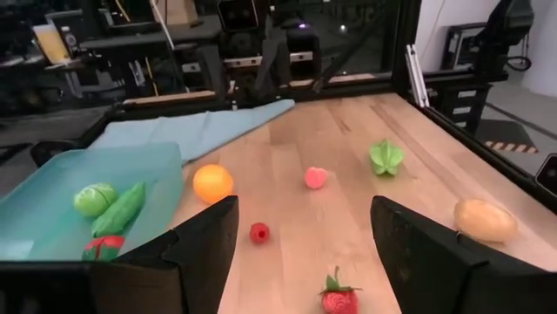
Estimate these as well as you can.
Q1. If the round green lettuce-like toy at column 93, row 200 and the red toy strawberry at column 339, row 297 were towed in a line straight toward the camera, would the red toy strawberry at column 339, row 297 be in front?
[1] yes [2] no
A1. 1

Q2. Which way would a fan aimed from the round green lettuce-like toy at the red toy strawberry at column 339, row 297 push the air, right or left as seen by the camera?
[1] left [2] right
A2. 2

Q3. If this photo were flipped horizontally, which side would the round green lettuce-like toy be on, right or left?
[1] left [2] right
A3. 2

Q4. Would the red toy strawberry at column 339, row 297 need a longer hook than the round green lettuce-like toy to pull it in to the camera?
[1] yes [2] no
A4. 2

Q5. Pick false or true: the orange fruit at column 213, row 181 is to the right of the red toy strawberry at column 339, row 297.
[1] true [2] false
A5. 2

